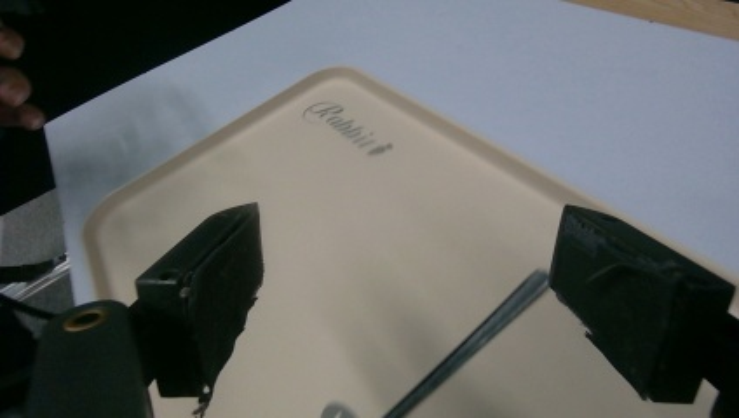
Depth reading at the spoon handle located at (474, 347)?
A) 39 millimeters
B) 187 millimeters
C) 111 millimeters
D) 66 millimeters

B

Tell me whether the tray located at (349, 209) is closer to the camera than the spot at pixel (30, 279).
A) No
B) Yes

B

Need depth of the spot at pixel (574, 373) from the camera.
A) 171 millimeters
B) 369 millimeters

A

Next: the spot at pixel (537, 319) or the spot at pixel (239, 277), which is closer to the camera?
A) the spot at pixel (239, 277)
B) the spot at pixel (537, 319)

A

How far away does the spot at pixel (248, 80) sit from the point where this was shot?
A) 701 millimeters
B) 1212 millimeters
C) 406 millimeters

C

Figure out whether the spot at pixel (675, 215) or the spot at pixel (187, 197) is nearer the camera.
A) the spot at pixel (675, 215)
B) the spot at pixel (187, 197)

A

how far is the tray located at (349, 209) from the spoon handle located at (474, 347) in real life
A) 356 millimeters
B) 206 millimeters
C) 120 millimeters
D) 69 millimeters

C

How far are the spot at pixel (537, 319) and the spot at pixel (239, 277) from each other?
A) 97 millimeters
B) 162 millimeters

B

